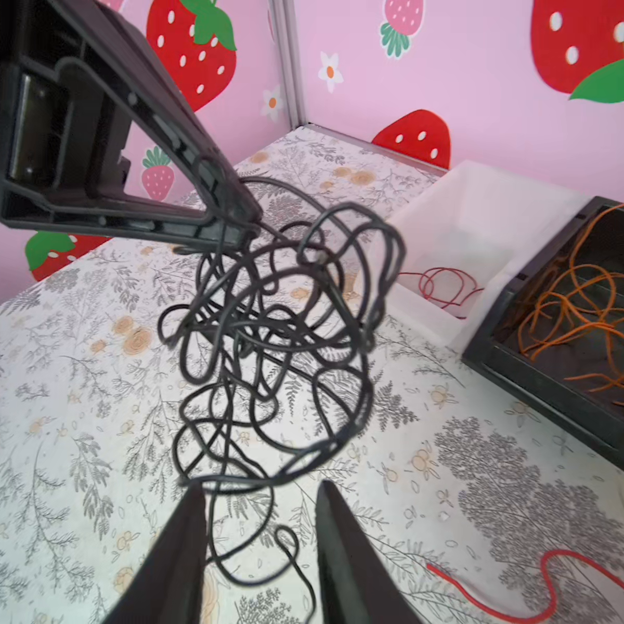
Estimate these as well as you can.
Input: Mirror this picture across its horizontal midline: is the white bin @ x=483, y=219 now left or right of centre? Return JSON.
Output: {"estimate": "right"}
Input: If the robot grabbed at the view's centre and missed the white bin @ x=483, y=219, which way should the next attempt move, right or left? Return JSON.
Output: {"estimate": "right"}
